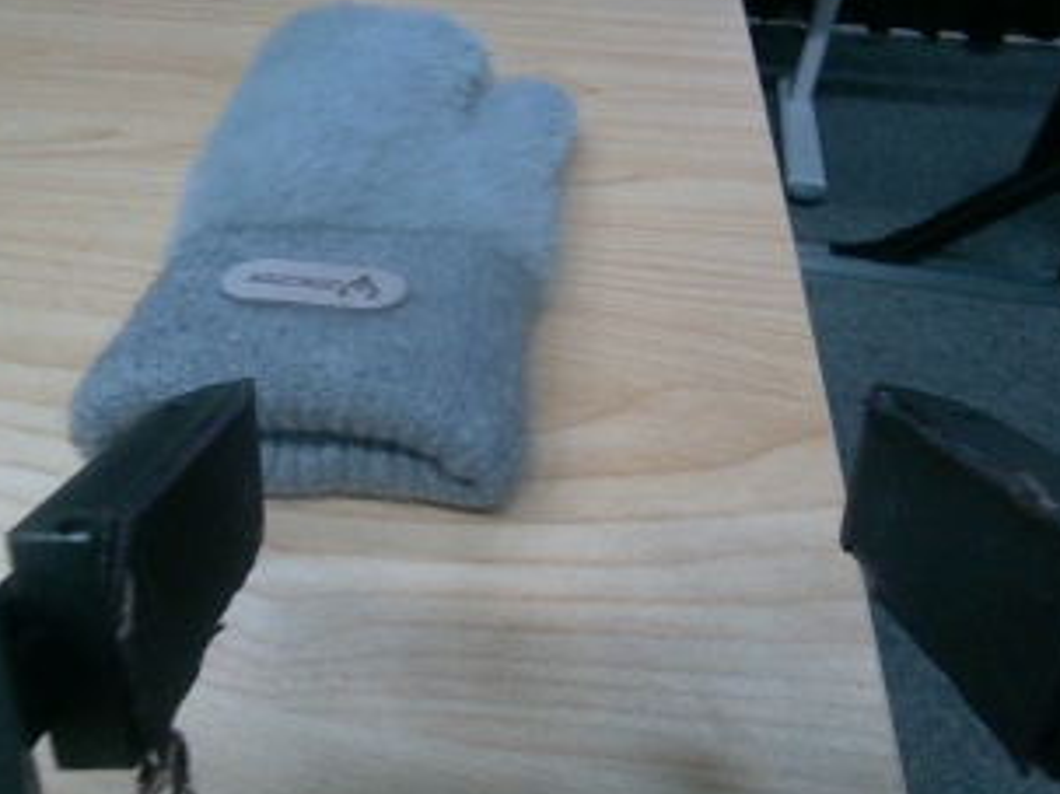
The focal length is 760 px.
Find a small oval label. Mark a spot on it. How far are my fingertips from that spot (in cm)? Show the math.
Where the fingertips would meet: pixel (537, 449), depth ≈ 11.2 cm
Small oval label: pixel (316, 285), depth ≈ 15.3 cm
Forward = object depth - fingertip depth = 15.3 - 11.2 = 4.1 cm
Right of the fingertips ≈ -4.1 cm
Down from the fingertips ≈ -3.0 cm
Straight-line distance = √(forward² + right² + down²) = √(4.1² + (-4.1)² + (-3.0)²) = 6.5 cm
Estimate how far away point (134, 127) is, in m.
0.27
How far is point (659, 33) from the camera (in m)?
0.33
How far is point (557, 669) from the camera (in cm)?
12.6
